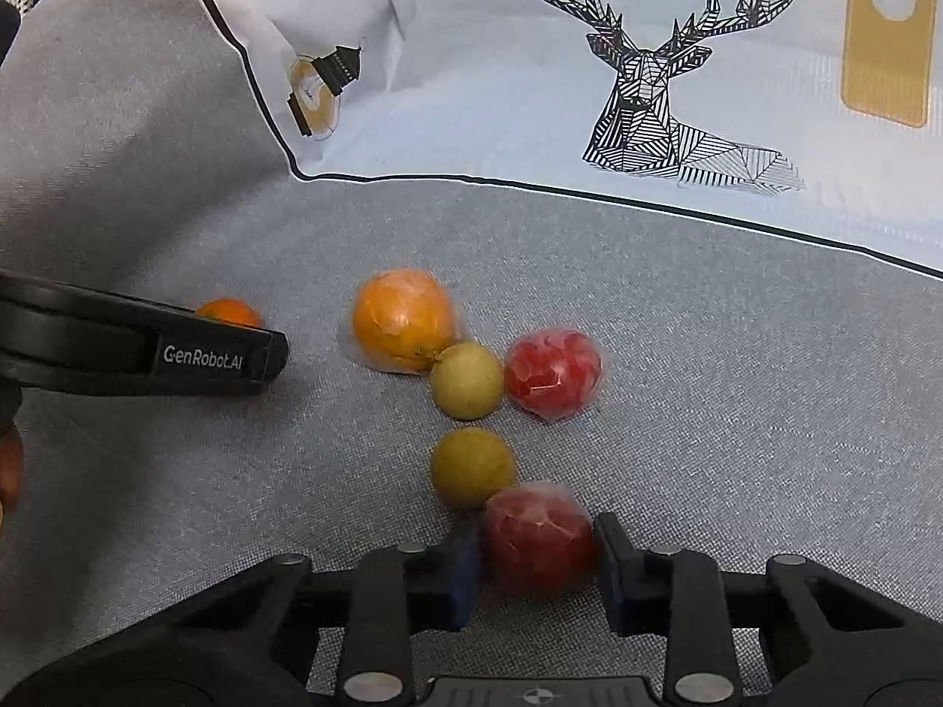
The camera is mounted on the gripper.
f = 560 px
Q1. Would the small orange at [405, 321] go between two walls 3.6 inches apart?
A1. Yes.

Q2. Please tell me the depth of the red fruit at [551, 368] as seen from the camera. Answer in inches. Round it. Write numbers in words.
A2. Seven inches.

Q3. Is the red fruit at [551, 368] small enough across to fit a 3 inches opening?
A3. Yes.

